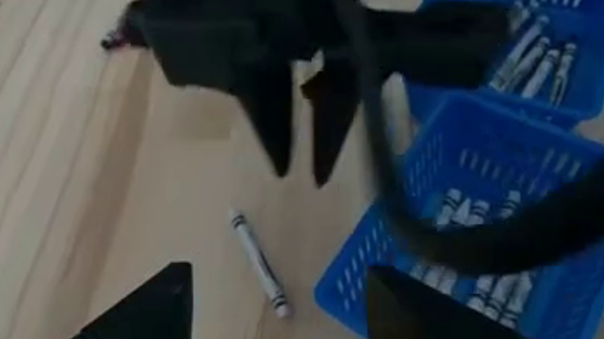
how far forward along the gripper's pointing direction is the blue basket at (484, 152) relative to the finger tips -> 23.1 centimetres
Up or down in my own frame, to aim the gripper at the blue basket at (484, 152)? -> down
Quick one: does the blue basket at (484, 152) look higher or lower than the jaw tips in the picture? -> higher
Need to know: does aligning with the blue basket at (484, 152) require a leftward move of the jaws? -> no
